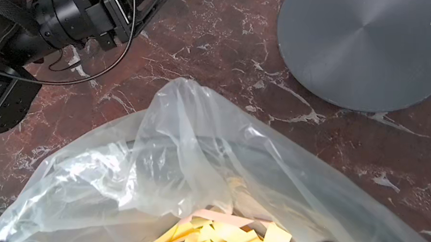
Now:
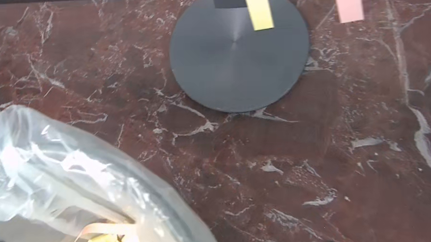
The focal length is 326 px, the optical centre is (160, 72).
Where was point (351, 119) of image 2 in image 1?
out of view
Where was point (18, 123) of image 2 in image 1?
[196, 106]
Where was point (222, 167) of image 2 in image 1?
hidden
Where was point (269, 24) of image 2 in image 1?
out of view
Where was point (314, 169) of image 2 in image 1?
out of view
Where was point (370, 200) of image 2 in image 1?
out of view
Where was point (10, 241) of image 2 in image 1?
[124, 217]
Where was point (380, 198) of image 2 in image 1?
out of view
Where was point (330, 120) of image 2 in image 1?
out of view
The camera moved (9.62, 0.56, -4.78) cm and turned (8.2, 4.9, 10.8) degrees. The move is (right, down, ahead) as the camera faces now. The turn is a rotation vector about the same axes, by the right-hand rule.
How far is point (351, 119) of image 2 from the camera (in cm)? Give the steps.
Same point in image 1: out of view, so can't triangulate
Depth by eye ≈ 40.1 cm
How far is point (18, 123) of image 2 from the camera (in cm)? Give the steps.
Same point in image 1: (196, 106)
Lens distortion: small
Corrected for the turn = (196, 106) rotated by (-8.2, -4.9, -10.8) degrees = (179, 149)
Disparity in x = 179 - 18 = 161 px
Pixels from centre = 179 - 160 = 19 px
Depth = (focal length * move right - pixels from centre * move ahead) / disparity = (326 * 9.62 - 19 * (-4.78)) / 161 = (3136.12 - (-90.82)) / 161 = 3226.94 / 161 = 20.0 cm
